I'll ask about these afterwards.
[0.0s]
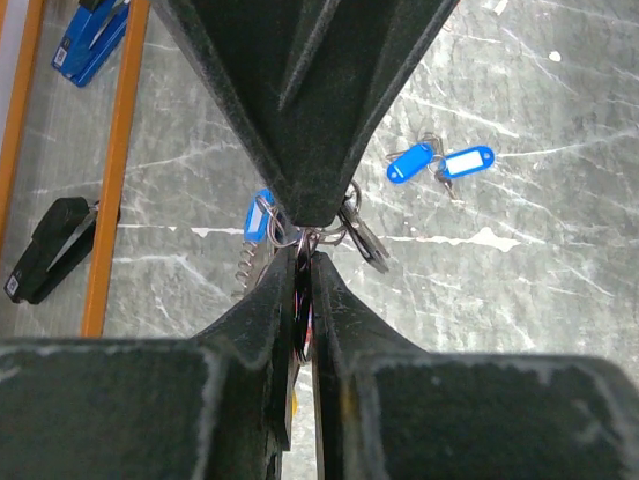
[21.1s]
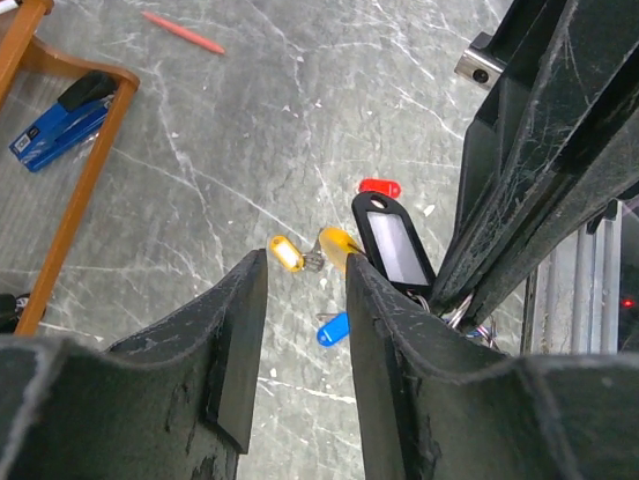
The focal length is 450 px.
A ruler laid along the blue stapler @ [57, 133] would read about 15.2 cm.
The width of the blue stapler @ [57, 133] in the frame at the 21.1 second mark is 5.7 cm.
